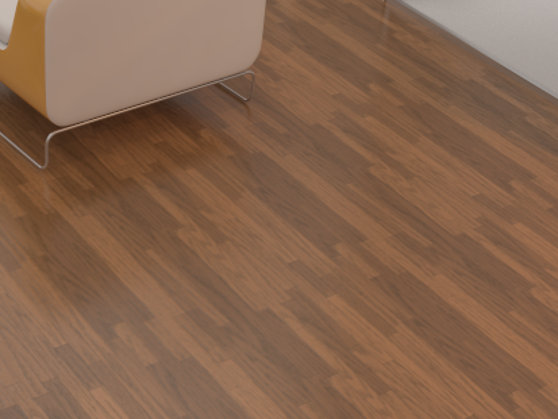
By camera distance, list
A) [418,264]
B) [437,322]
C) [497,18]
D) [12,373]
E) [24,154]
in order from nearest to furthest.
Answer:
[12,373] → [437,322] → [418,264] → [24,154] → [497,18]

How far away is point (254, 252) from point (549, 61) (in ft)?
5.54

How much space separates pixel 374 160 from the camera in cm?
429

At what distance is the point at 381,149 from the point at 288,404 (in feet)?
4.64

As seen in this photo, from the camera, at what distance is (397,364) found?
11.1ft

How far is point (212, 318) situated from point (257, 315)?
132 mm

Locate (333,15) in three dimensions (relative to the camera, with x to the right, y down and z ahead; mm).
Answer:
(239, -856, 5278)

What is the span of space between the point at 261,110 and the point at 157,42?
618mm

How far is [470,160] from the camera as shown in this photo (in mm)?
4358

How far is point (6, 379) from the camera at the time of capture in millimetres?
3194

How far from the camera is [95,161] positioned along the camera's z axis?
4.11 metres

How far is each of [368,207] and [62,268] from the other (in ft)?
3.46

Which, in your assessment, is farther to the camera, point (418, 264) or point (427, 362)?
point (418, 264)

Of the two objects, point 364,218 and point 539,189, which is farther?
point 539,189

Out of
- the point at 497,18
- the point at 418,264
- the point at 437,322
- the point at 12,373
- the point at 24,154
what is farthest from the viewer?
the point at 497,18

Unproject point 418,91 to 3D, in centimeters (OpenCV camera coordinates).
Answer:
(56, -47, 476)

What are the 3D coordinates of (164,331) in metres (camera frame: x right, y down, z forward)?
(-0.32, 0.35, 3.41)

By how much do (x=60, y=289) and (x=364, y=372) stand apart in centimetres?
92

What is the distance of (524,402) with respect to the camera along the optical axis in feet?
10.8

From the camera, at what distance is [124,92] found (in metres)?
4.05

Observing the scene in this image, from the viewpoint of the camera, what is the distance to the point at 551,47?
473 centimetres

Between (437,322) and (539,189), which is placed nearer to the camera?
(437,322)

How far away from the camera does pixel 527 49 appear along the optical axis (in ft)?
15.9
